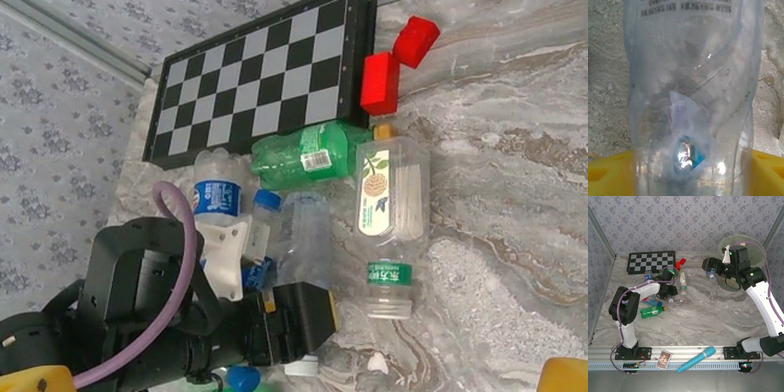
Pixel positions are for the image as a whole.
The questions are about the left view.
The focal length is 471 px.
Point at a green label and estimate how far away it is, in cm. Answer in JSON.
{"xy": [389, 273], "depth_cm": 41.2}
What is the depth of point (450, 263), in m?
0.426
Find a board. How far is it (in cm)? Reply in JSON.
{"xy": [259, 75], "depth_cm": 59.8}
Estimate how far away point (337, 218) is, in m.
0.513
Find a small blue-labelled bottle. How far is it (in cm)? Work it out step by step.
Pixel: (217, 198)
Opposite edges: (195, 186), (242, 187)
Span in pixels = √((242 - 195)² + (187 - 186)²) = 47 px
Real span ≈ 5.7 cm
Distance from the camera = focal length · real span / span in pixels = 471 · 5.7 / 47 = 57.1 cm
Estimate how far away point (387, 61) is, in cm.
49.9
